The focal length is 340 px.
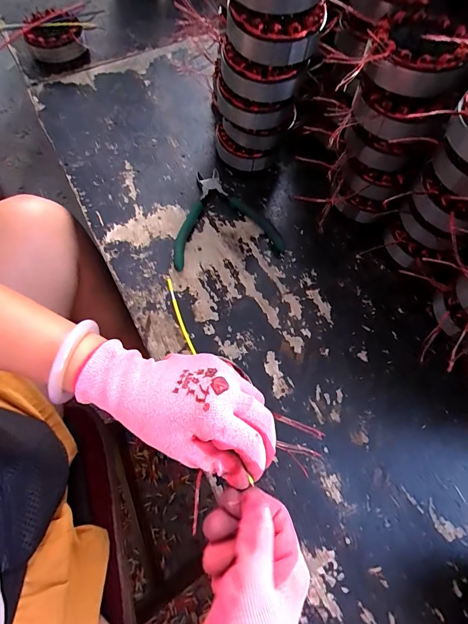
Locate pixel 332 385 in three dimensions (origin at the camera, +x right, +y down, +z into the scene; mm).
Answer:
(101, 73, 355)

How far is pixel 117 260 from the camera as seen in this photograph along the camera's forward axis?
395mm

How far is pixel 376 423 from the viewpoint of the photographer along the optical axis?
344 millimetres

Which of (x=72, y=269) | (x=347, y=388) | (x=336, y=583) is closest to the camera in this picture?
(x=336, y=583)

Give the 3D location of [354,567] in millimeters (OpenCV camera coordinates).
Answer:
(100, 210, 300)

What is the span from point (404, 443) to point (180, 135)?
471 mm

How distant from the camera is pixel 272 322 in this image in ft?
1.241

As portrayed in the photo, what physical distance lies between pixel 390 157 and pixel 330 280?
143mm

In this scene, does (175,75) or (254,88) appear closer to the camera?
(254,88)

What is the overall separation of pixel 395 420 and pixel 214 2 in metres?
0.489

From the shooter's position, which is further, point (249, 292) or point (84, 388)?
point (249, 292)

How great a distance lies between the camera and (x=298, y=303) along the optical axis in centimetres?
38.8

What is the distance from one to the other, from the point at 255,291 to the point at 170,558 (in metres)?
0.721

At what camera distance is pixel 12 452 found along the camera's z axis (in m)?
0.345

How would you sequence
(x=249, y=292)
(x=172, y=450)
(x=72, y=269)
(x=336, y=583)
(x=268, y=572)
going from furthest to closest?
(x=72, y=269)
(x=249, y=292)
(x=336, y=583)
(x=172, y=450)
(x=268, y=572)

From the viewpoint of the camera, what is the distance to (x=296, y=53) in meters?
0.289

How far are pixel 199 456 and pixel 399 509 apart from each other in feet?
0.634

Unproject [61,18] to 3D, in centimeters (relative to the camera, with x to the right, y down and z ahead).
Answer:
(-26.8, -45.5, 50.6)

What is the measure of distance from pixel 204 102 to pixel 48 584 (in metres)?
0.583

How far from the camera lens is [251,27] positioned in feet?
0.915

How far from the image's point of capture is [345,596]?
0.961 feet

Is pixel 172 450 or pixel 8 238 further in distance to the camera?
pixel 8 238

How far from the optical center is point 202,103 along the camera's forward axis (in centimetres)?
48.3
